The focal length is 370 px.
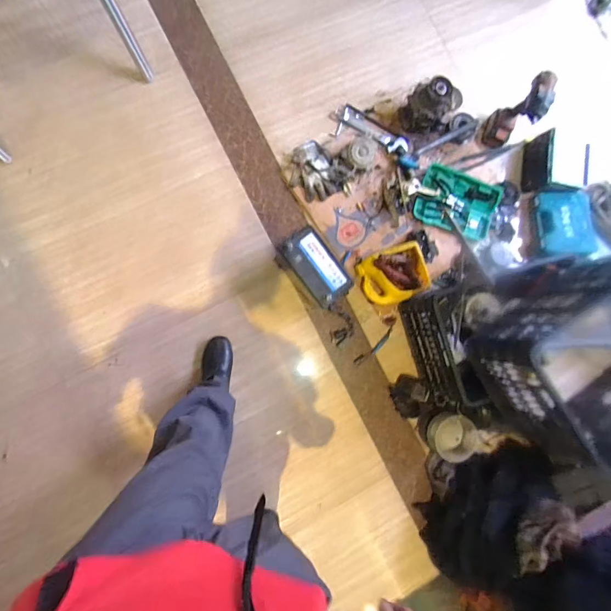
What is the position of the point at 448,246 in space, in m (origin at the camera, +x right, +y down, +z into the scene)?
(0.517, -0.213, 1.349)

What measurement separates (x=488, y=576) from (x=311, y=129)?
171.2 centimetres

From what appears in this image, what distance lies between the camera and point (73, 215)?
4.112 ft

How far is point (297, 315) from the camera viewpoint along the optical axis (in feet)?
4.36

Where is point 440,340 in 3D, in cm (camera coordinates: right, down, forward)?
(40.9, 10.7, 113.2)

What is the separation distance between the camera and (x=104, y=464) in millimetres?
1234

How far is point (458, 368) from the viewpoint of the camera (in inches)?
44.06

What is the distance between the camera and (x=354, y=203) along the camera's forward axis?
1.33 meters

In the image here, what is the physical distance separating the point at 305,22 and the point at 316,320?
1.12 meters

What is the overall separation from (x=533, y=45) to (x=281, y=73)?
3.362 feet

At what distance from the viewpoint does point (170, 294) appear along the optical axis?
1.27 meters

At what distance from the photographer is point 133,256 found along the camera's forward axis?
1259 mm

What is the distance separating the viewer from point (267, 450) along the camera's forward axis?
4.313 feet

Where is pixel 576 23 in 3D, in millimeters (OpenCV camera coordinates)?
(1065, -1108, 1472)

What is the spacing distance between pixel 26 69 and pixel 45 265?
71.3 cm

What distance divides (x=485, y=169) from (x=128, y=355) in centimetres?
141.2

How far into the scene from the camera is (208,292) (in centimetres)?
129.4

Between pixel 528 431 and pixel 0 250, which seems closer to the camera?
pixel 528 431

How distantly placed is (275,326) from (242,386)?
0.24 metres

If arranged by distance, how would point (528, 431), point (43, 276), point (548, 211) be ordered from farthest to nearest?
point (548, 211) → point (43, 276) → point (528, 431)

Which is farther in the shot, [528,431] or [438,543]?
[438,543]

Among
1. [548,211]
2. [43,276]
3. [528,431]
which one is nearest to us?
[528,431]
